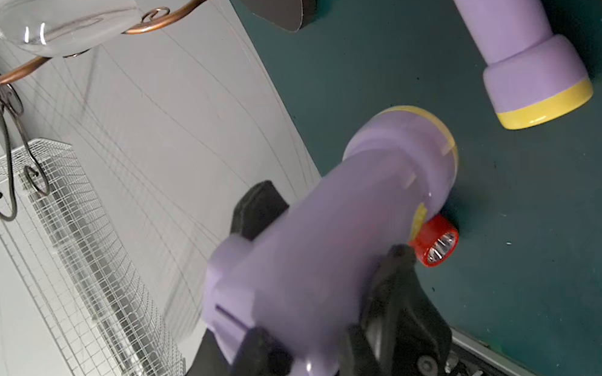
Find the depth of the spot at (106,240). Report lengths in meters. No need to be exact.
0.69 m or so.

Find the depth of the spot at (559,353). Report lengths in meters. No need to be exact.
0.36 m or so.

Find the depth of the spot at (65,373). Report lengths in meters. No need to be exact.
0.69 m or so.

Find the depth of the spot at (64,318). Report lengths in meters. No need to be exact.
0.68 m or so.

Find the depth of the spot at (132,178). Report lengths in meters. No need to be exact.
0.70 m or so.

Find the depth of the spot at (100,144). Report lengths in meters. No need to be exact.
0.68 m or so.

